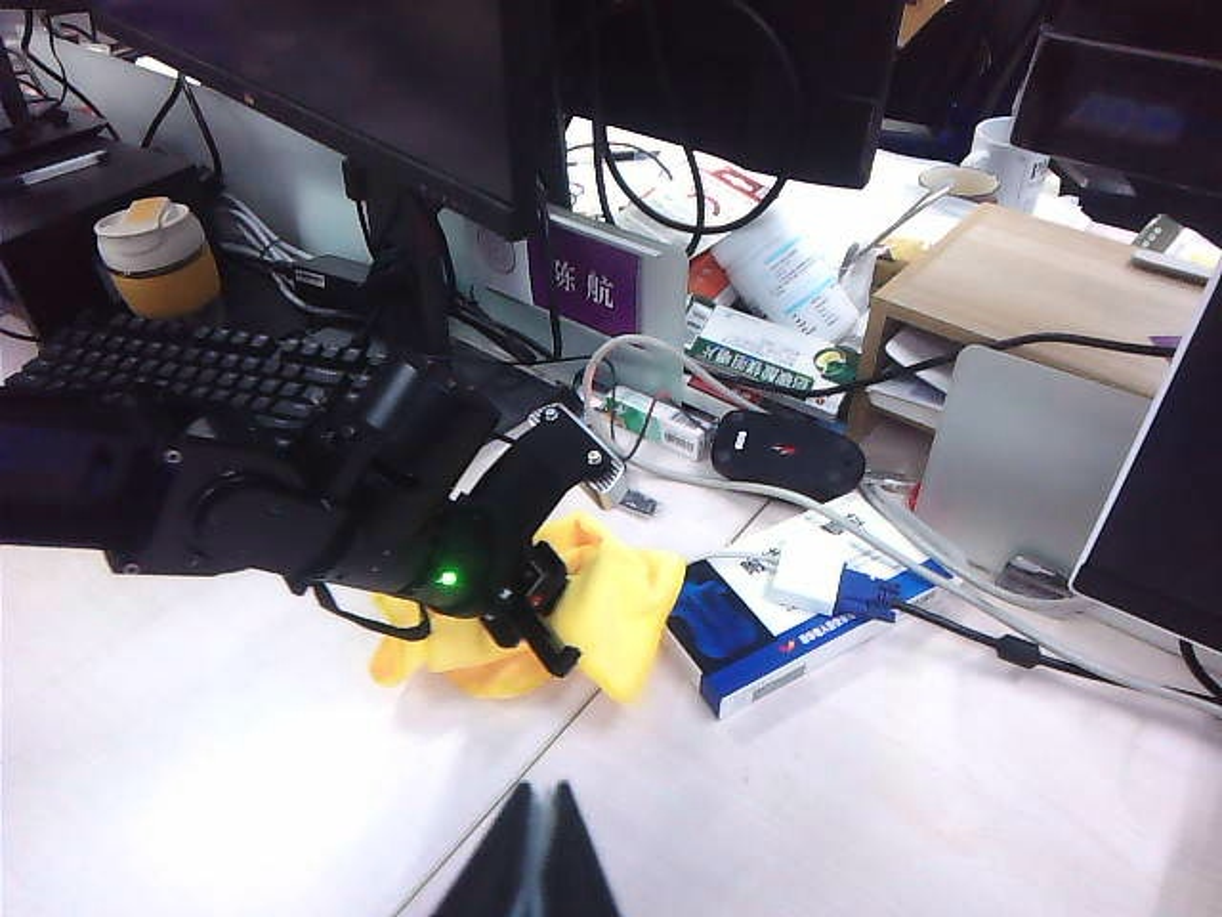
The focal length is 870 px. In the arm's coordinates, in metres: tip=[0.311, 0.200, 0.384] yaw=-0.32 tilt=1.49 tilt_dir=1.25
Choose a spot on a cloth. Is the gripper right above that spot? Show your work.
Cloth: at (621, 593)
Going straight down, the gripper lands: below the image
Offset right in the image ≈ 0.001 m
Offset up in the image ≈ 0.299 m
Image right, in the arm's axes = (cos(yaw), sin(yaw)) = (cos(-0.32), sin(-0.32)) = (0.949, -0.315)
Image up, in the arm's axes = (-sin(yaw), cos(yaw)) = (0.315, 0.949)
Move = offset right · image right + offset up · image up = 0.001 · (0.949, -0.315) + 0.299 · (0.315, 0.949) = (0.095, 0.283) m
Target = tip + move = (0.311, 0.200) + (0.095, 0.283) = (0.406, 0.483) m
Length of the move = √(0.095² + 0.283²) = 0.299 m
Lined up (within 0.02 m)? 0.299 ≥ 0.02, so no
